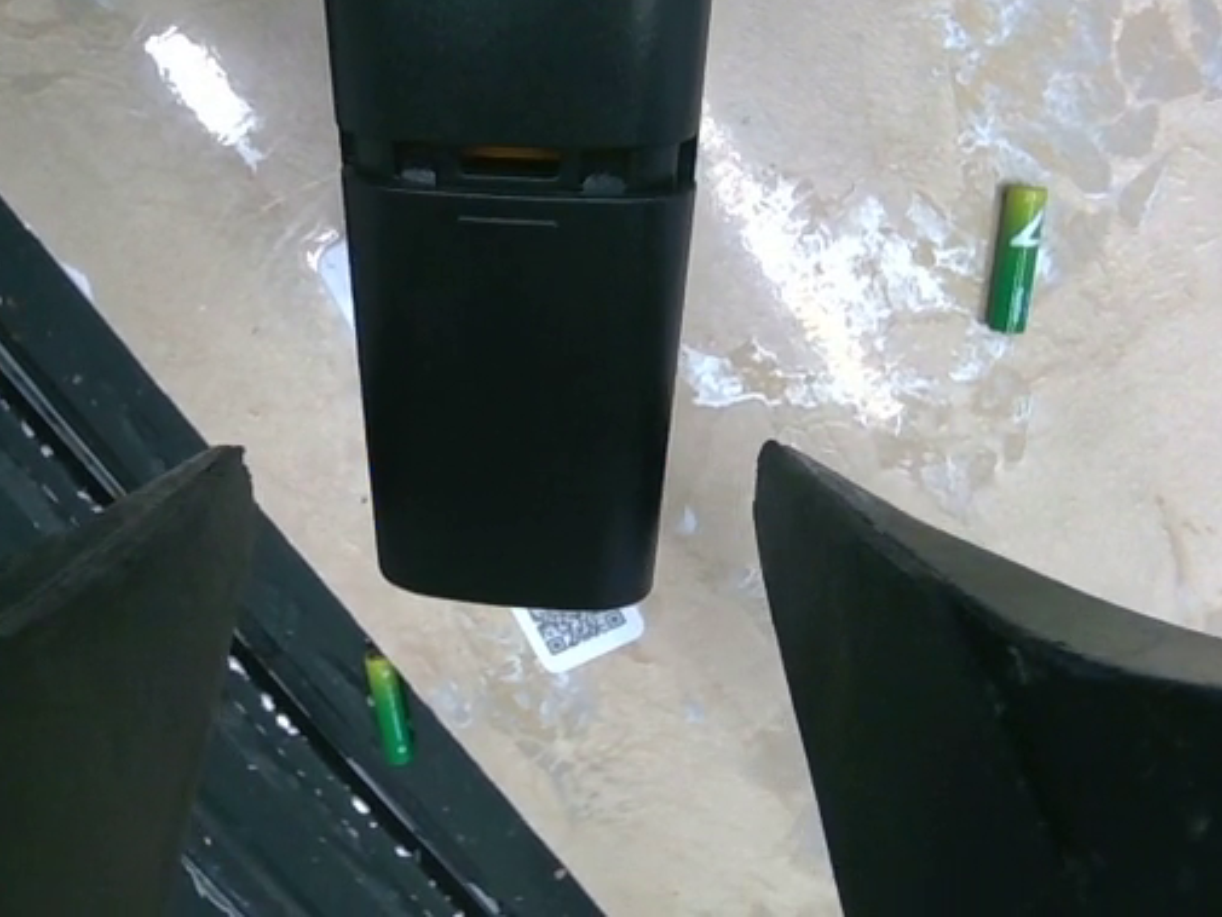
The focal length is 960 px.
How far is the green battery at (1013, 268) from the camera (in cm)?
27.7
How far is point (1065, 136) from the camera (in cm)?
27.5
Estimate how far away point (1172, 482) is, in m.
0.301
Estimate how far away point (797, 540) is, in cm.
12.5
